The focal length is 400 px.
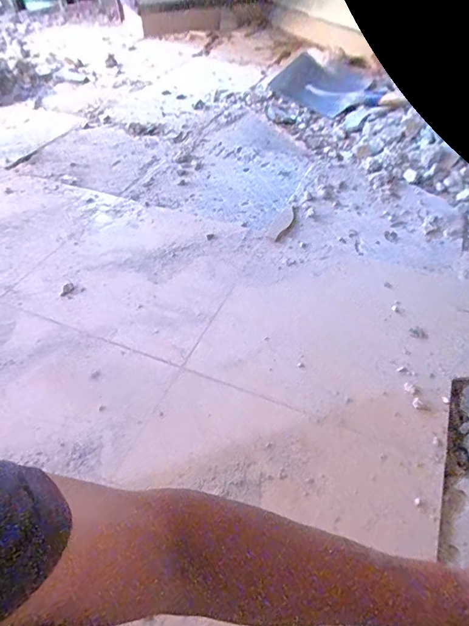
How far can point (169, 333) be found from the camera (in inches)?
27.17

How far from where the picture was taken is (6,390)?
62.1 centimetres

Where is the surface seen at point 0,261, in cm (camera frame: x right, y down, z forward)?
(-48.3, -10.7, 83.2)

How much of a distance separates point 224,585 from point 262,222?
745 millimetres

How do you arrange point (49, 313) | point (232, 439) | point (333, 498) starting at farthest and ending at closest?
point (49, 313), point (232, 439), point (333, 498)

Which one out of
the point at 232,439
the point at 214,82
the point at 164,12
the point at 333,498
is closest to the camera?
the point at 333,498

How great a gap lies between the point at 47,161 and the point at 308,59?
0.98 metres

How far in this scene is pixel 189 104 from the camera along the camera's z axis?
55.05 inches

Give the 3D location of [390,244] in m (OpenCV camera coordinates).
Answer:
(0.333, -0.146, 0.859)

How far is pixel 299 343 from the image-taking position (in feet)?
2.19

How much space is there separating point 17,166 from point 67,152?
5.39 inches

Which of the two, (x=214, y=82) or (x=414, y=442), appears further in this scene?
(x=214, y=82)

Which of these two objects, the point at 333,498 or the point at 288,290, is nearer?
the point at 333,498

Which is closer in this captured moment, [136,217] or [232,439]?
[232,439]

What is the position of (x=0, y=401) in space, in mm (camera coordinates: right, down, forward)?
(-354, 134, 611)

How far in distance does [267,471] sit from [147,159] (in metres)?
0.92

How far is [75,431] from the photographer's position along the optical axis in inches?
22.49

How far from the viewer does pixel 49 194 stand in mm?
1006

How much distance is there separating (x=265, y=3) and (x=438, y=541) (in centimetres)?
225.2

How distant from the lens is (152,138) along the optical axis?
1.21 m

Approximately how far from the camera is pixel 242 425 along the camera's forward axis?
22.41 inches

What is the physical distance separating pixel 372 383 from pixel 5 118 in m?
1.42

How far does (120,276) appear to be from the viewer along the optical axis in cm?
79.3
